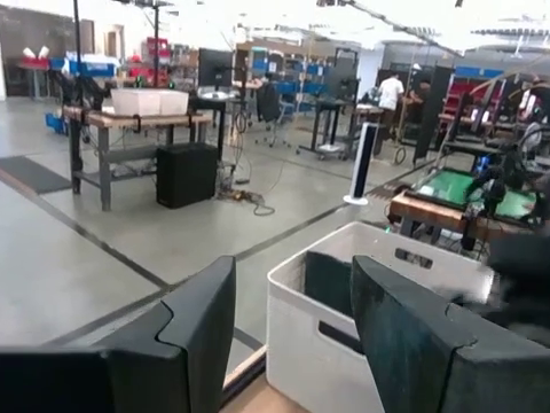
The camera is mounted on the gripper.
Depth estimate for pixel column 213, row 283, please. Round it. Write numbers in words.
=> eight centimetres
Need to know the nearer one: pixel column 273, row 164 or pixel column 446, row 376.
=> pixel column 446, row 376
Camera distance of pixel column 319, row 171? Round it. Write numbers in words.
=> five hundred fifty-one centimetres
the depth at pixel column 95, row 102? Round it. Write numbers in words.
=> three hundred forty centimetres
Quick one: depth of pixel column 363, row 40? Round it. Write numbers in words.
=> five hundred eighty centimetres
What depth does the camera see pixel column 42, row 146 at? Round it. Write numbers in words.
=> four hundred ninety-eight centimetres
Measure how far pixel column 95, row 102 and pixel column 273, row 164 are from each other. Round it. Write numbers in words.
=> two hundred seventy-seven centimetres
